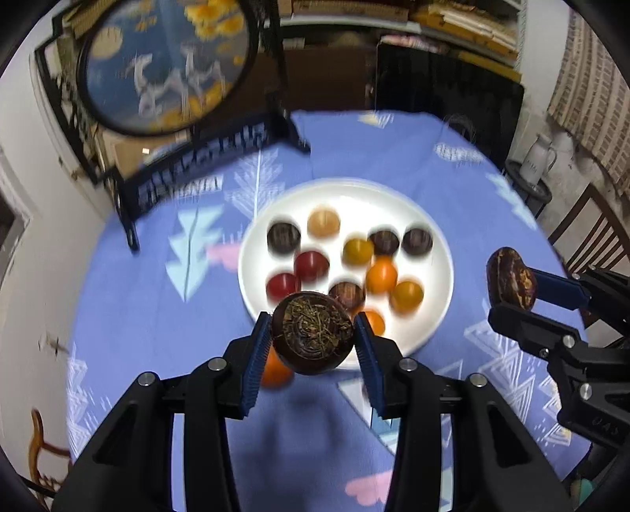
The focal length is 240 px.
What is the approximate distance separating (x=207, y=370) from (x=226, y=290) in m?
0.228

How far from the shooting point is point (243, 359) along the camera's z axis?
8.3 centimetres

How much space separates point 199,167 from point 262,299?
0.308m

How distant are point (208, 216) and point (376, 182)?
28.9 cm

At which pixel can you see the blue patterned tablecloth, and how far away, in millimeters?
(394, 150), 451 millimeters

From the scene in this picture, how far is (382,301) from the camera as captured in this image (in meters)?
0.267

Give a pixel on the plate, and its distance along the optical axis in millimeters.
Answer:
[441,315], 224 millimeters

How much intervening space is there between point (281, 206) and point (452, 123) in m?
1.181

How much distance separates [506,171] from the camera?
94.1cm

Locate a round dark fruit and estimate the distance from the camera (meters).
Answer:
[312,333], 0.103 meters

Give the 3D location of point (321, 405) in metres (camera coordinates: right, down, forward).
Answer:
(0.010, 0.148, 0.213)

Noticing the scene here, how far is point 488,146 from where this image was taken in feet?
3.701

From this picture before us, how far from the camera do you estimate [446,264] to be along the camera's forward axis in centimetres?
26.3

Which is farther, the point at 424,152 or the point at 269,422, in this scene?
the point at 424,152

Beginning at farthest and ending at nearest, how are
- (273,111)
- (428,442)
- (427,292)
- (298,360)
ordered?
(273,111) → (427,292) → (298,360) → (428,442)

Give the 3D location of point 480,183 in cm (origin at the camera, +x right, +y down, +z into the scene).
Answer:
(33.9, -15.2, 38.4)

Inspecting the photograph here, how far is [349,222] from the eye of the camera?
333 millimetres

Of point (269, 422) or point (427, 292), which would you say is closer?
point (269, 422)

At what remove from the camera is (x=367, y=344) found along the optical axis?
0.303 ft

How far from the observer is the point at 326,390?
22.1 centimetres
